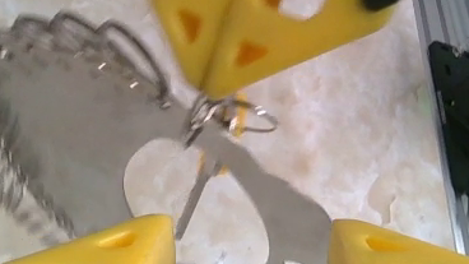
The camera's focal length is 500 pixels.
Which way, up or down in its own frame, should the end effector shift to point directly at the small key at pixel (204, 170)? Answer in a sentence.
In gripper coordinates, the vertical direction toward the small key at pixel (204, 170) is down.
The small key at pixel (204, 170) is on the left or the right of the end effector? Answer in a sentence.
For alignment with the small key at pixel (204, 170), the direction of travel is left.
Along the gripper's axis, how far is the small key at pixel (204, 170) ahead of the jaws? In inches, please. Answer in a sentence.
Only counting the approach direction, the small key at pixel (204, 170) is forward of the fingertip plane by 10.1 inches.
